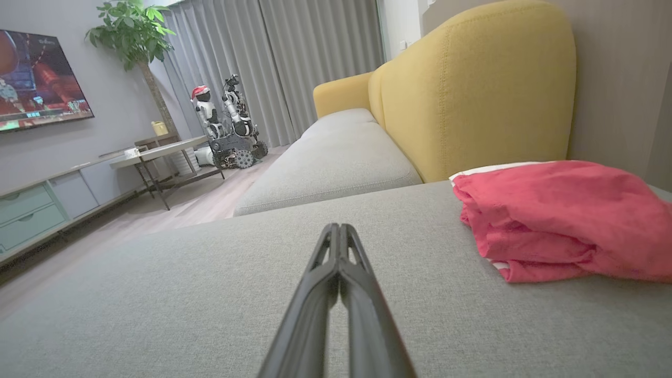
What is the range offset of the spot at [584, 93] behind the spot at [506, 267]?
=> 27.5 cm
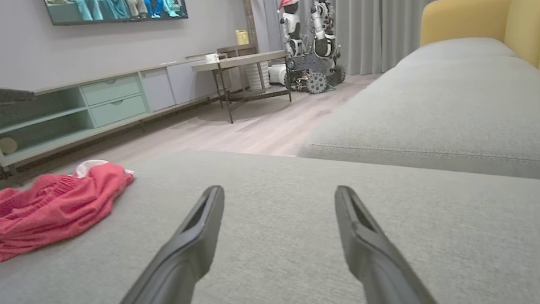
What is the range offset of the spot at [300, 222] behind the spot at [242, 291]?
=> 6.2 cm
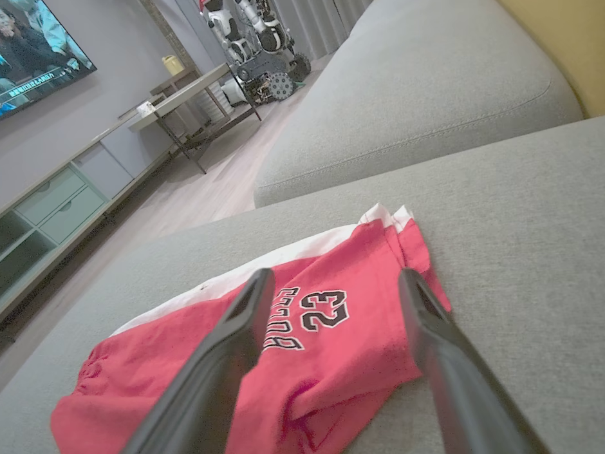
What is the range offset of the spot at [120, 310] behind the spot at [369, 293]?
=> 21.3 cm
